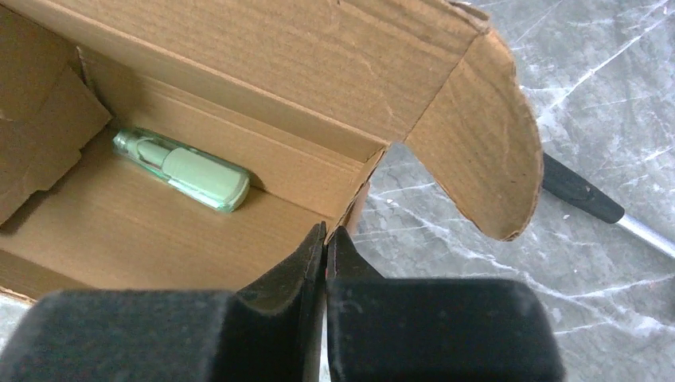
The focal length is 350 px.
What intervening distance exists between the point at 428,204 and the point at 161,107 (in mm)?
173

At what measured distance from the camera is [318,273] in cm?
9.4

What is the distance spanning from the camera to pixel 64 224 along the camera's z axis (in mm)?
187

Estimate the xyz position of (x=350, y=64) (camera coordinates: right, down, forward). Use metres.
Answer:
(0.002, -0.028, 0.079)

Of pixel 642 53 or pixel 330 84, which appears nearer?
pixel 330 84

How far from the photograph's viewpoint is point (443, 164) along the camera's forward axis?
0.088m

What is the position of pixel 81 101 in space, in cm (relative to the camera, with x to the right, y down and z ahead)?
(-15.0, -5.0, 19.5)

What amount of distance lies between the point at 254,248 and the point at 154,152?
3.36 inches

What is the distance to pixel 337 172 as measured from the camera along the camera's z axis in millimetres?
198

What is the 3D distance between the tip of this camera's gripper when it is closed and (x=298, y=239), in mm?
76

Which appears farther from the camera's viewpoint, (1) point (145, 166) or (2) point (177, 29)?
(1) point (145, 166)

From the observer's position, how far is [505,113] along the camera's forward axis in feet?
0.218

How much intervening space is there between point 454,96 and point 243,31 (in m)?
0.052

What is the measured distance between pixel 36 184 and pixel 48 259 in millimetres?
43

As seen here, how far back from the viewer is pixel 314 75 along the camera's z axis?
0.281ft

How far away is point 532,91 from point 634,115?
2.55 inches

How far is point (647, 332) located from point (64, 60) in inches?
14.70

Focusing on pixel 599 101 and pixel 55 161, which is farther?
pixel 599 101

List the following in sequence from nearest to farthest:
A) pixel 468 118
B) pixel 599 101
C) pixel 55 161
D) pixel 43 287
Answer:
pixel 468 118 → pixel 43 287 → pixel 55 161 → pixel 599 101

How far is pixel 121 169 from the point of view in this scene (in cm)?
21.3

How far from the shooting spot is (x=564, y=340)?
21.8cm

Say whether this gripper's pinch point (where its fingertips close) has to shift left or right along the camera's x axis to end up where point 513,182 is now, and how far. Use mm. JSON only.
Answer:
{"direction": "right", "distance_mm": 43}

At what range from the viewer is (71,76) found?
18.4 centimetres

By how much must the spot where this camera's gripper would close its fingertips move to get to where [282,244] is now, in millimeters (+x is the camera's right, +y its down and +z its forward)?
(-33, 16, 67)

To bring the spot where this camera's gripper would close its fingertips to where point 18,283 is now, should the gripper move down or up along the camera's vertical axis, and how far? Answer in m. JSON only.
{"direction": "down", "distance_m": 0.026}

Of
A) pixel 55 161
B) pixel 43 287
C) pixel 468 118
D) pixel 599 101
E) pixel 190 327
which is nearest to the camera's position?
pixel 190 327

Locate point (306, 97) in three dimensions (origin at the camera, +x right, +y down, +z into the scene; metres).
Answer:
(-0.010, -0.025, 0.094)
